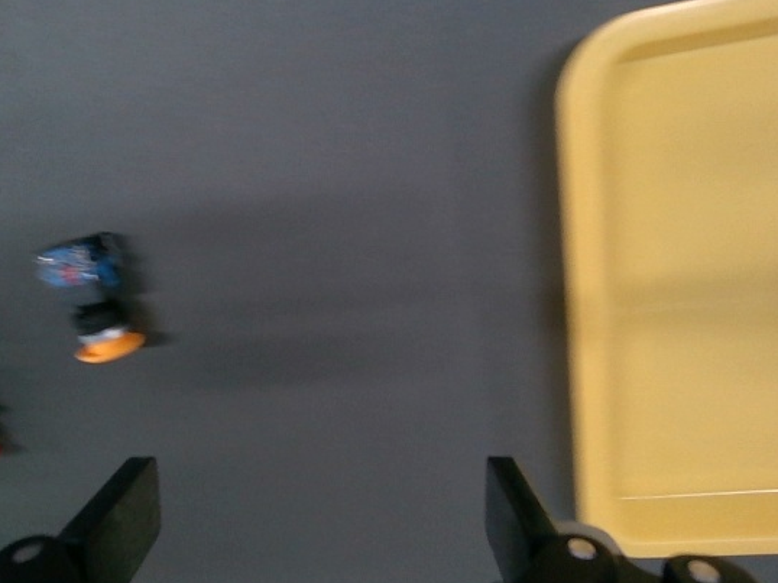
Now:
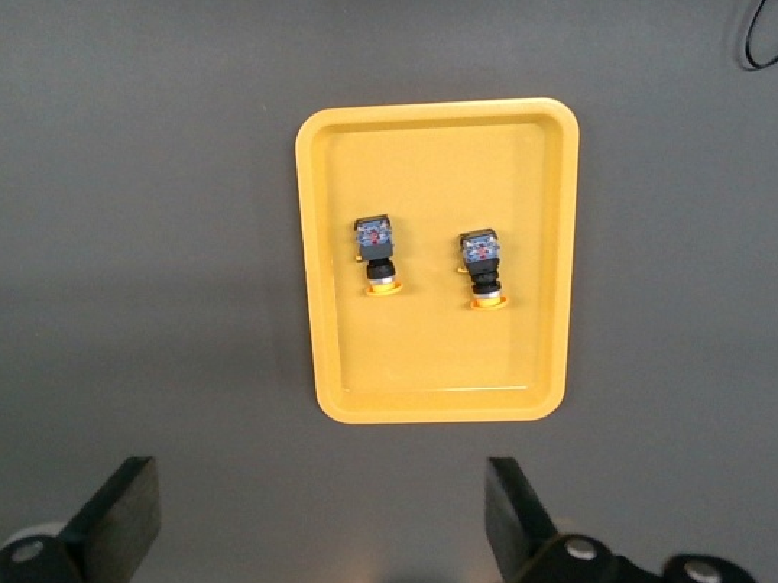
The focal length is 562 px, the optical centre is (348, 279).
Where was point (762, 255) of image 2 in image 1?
out of view
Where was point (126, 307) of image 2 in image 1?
[251, 395]
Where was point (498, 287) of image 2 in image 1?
out of view
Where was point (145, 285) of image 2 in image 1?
[278, 361]
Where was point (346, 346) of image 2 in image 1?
[624, 431]
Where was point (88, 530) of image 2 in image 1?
on the gripper
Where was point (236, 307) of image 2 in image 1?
[432, 383]
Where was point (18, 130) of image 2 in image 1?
[41, 134]
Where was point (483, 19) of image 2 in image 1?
out of view
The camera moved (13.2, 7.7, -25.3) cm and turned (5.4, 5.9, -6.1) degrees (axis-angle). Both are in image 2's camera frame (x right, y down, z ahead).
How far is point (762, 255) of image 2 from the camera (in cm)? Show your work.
Match in image 1: out of view, so can't triangulate
Estimated depth ~ 56.3 cm
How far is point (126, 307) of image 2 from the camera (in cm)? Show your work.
Match in image 1: (251, 395)
Lens distortion: small
Without the rotation = (251, 395) rotated by (-5.4, -5.9, 6.1) degrees = (172, 440)
Shift in y = 440 - 307 = 133 px
Pixels from centre = 440 - 279 = 161 px
Depth = (focal length * move down - pixels from centre * move ahead) / shift = (562 * 7.7 - 161 * (-25.3)) / 133 = (4327.4 - (-4073.3)) / 133 = 8400.7 / 133 = 63.2 cm
